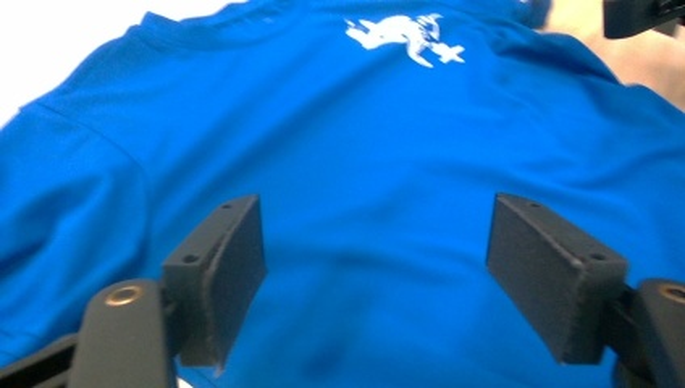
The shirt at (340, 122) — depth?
8.3 in
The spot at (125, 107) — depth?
7.8 in
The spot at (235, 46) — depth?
9.6 in
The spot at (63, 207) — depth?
6.0 in
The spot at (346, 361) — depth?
5.3 in
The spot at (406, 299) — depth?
6.0 in
